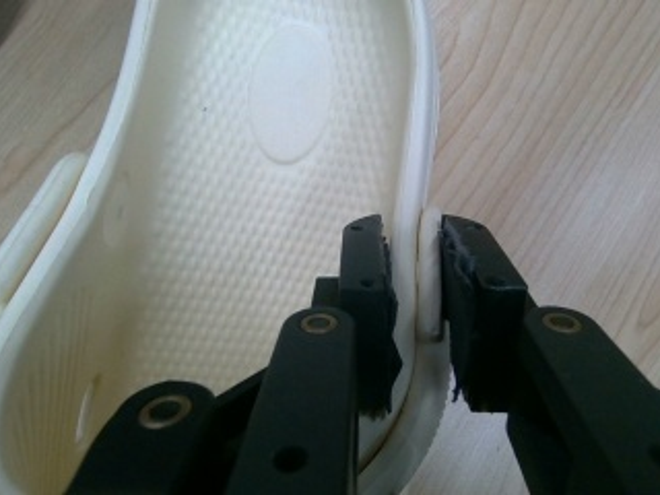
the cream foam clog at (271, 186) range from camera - 16.3 centimeters
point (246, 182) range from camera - 16.1 centimeters
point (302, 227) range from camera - 16.4 centimeters
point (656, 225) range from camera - 17.2 centimeters
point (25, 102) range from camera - 15.9 centimeters
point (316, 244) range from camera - 16.4 centimeters
